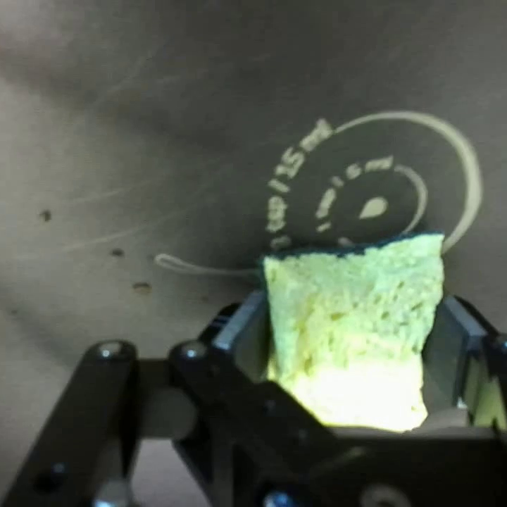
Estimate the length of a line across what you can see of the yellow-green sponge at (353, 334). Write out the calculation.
Actual size ≈ 4.6 cm
Endpoints: (272, 338), (430, 331)
Size in pixels = √((430 - 272)² + (338 - 331)²) = 158 px
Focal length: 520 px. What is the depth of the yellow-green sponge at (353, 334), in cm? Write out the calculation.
Distance = focal length × actual size / size in pixels = 520 × 4.6 / 158 = 15.1 cm
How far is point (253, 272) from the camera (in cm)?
15.9
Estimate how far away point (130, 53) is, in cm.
11.6
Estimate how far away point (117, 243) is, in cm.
14.8
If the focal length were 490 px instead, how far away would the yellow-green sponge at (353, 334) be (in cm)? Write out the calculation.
Distance = focal length × actual size / size in pixels = 490 × 4.6 / 158 = 14.3 cm
